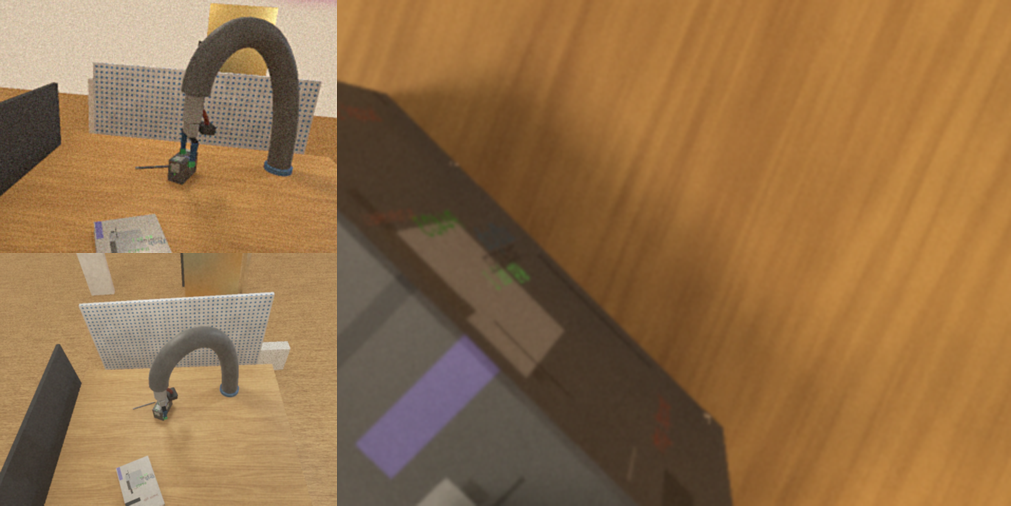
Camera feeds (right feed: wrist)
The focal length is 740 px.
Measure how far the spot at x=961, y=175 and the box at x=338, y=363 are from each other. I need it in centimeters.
About 12.2 centimeters apart.

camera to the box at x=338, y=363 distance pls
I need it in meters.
Estimated at 0.090 meters.

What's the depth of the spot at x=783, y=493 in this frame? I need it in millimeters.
About 162 millimeters.

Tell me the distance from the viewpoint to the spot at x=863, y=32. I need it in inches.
That's 5.9 inches.

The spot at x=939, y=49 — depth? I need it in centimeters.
It's about 15.1 centimeters away.

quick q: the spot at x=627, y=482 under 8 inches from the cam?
Yes

